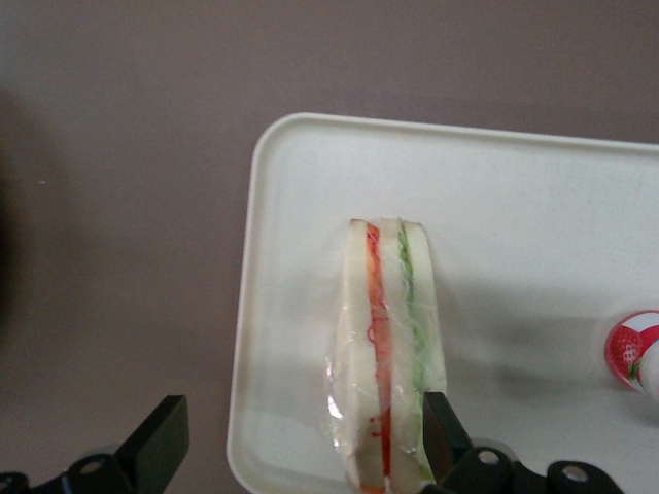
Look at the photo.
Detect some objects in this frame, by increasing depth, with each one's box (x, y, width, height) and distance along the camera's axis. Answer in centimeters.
1. wrapped sandwich: [328, 219, 118, 275], 18.6 cm
2. red and white container: [604, 310, 55, 92], 20.9 cm
3. white tray: [228, 114, 431, 380], 23.7 cm

